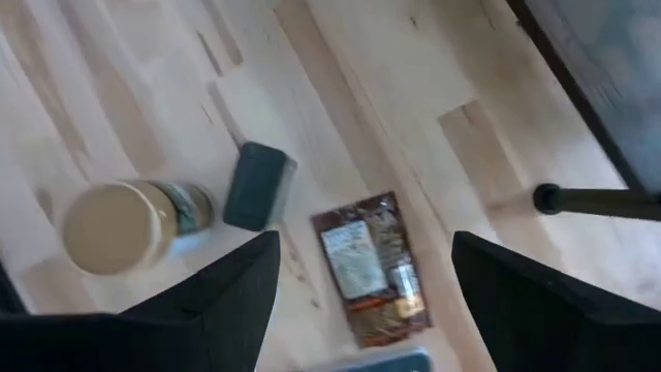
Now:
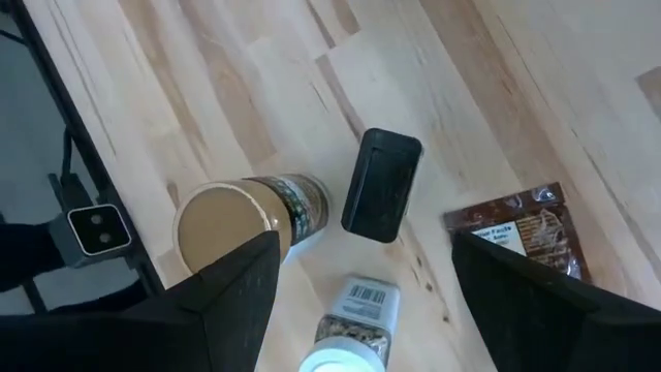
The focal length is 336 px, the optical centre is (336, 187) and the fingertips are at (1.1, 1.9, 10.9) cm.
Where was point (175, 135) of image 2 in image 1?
[50, 141]
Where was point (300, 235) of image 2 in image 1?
[185, 229]
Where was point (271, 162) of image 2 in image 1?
[157, 168]
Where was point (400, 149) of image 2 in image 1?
[273, 159]
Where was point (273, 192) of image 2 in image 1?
[162, 193]
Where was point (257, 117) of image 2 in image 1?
[146, 128]
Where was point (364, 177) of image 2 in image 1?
[243, 181]
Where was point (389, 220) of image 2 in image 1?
[262, 215]
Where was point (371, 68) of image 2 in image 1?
[254, 96]
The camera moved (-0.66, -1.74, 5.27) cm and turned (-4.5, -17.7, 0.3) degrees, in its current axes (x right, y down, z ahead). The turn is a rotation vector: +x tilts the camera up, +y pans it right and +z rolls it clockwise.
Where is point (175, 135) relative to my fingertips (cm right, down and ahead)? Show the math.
Match in image 1: (50, 141)
Lens distortion: small, but there's too little parallax to triangulate reliably
Depth by eye ≈ 30.5 cm
Right of the camera = (x − centre x) × depth / focal length = (175 − 336) × 30.5 / 336 = -14.6 cm
Down from the camera = (y − centre y) × depth / focal length = (135 − 187) × 30.5 / 336 = -4.7 cm
From the fingertips = (right, down, depth) − fingertips = (-14.6, -4.7, 30.5) − (1.1, 1.9, 10.9) = (-15.7, -6.6, 19.6) cm
Between the fingers? no
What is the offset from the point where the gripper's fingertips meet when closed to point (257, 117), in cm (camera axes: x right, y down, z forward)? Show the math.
Match in image 1: (146, 128)
Lens distortion: small
With the camera's turn undone = (146, 128) rotated by (4.5, 17.7, -0.3) degrees = (264, 109)
Shift in y = 109 − 117 = -8 px, too small to triangulate
Depth by eye ≈ 28.2 cm
Right of the camera = (x − centre x) × depth / focal length = (257 − 336) × 28.2 / 336 = -6.6 cm
Down from the camera = (y − centre y) × depth / focal length = (117 − 187) × 28.2 / 336 = -5.9 cm
From the fingertips = (right, down, depth) − fingertips = (-6.6, -5.9, 28.2) − (1.1, 1.9, 10.9) = (-7.7, -7.8, 17.3) cm
Between the fingers? no
